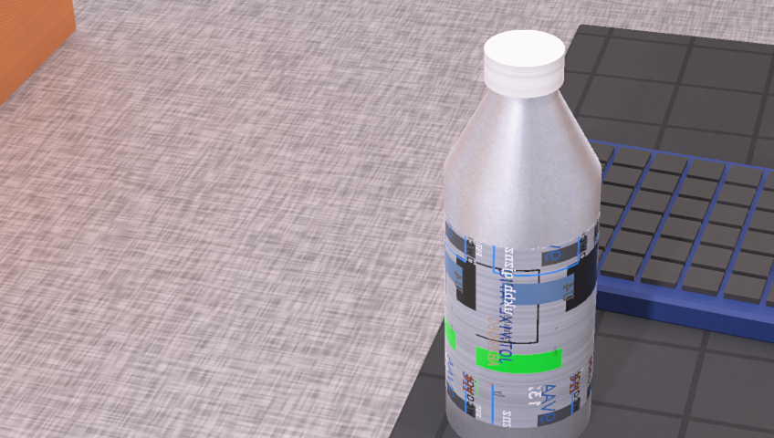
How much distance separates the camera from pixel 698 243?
816 millimetres

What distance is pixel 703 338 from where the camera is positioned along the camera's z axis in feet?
2.546

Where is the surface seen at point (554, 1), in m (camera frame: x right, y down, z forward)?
(0.280, -0.364, 2.897)

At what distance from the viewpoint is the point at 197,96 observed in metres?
2.651

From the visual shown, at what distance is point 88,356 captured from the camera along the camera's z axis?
2103mm

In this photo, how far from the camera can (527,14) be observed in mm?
2859

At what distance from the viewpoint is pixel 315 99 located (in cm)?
263.1

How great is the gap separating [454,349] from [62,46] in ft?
7.210

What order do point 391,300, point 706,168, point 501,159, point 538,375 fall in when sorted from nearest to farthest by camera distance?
point 501,159 → point 538,375 → point 706,168 → point 391,300

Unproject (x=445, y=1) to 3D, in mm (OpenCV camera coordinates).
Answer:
(99, -366, 2908)

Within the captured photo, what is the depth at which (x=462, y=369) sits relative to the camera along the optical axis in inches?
27.66

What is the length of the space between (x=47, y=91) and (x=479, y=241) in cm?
210.2

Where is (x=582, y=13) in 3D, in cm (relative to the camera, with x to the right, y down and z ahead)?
(32.3, -34.0, 285.6)

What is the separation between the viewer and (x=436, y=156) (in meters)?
2.480

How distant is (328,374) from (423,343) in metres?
0.128

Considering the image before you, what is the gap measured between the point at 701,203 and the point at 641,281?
7.2cm

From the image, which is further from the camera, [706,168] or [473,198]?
[706,168]

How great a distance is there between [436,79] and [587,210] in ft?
6.646

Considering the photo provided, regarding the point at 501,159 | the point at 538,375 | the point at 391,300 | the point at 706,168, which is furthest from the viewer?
the point at 391,300

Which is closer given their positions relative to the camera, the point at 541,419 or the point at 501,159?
the point at 501,159

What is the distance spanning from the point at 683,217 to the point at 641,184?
0.123ft

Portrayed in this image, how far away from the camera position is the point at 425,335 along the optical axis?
6.958ft
